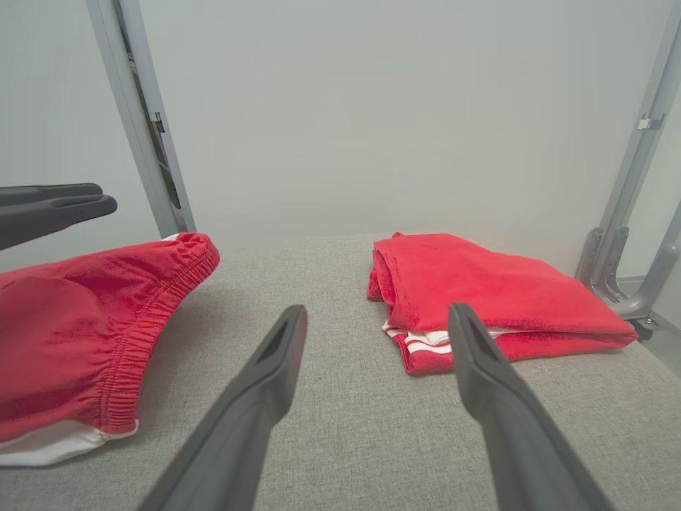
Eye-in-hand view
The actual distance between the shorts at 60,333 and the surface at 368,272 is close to 28.3 cm.
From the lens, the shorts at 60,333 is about 22.7 cm away.
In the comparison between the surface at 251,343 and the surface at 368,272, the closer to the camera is the surface at 251,343.
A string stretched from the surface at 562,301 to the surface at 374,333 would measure 15.8 cm.
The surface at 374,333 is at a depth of 30.5 cm.
